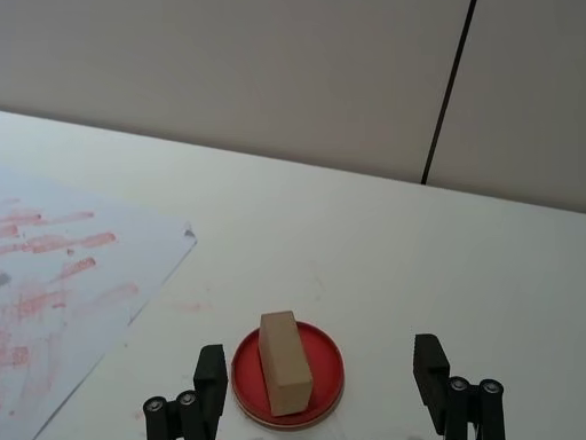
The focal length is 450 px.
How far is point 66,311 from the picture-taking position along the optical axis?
29.5cm

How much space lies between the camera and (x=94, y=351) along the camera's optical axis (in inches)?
10.79

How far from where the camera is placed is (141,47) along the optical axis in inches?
16.51

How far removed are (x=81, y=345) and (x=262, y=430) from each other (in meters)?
0.125

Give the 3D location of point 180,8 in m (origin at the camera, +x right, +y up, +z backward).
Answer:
(-0.094, 0.176, -0.384)

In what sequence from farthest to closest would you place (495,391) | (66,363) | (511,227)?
(511,227)
(66,363)
(495,391)

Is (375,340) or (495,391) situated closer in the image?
(495,391)

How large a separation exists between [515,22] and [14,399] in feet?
1.286

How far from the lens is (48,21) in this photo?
433 millimetres

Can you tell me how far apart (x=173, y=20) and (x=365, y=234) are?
244mm

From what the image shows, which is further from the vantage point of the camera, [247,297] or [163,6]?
[163,6]

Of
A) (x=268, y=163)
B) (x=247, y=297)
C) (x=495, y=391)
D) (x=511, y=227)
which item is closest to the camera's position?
(x=495, y=391)

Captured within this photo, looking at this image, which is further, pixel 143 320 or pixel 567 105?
pixel 567 105

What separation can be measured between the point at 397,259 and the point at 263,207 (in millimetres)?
117

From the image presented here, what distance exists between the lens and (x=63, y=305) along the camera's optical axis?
0.298 meters

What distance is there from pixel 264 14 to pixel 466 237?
0.779 feet

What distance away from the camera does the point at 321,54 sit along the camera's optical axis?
368mm

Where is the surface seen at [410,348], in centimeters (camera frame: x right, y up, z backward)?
(7.5, -8.2, -28.1)

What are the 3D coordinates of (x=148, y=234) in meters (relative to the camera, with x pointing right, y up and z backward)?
(-0.110, -0.011, -0.348)

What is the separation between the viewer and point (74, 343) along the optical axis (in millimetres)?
278

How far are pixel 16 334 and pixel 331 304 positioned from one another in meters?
0.200

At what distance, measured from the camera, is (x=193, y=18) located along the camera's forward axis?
386 mm

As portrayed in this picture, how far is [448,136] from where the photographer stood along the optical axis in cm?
37.3
